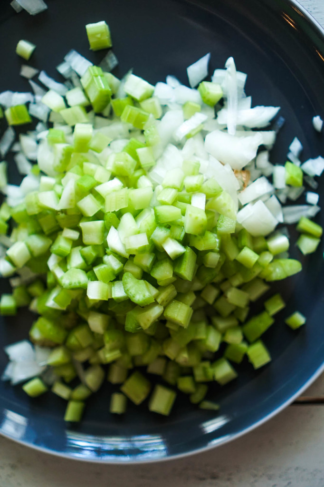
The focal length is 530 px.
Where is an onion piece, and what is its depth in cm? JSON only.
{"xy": [232, 148], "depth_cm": 22.0}
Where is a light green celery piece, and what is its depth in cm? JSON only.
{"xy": [96, 88], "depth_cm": 22.1}
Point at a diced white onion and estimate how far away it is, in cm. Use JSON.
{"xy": [257, 219], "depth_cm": 21.9}
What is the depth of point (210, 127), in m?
0.226
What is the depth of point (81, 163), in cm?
22.3
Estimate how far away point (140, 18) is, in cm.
22.8
